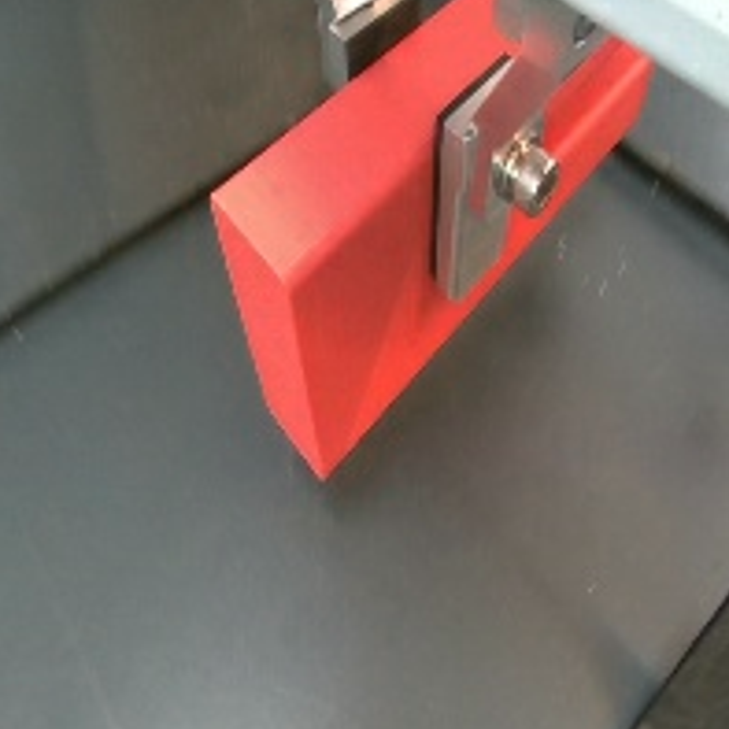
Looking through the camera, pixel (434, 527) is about 18.0 cm away.
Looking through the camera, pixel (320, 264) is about 10.9 cm away.
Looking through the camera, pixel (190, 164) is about 23.2 cm away.
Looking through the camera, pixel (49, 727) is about 15.7 cm away.
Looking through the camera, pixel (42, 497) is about 18.5 cm away.
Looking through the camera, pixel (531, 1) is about 9.9 cm away.
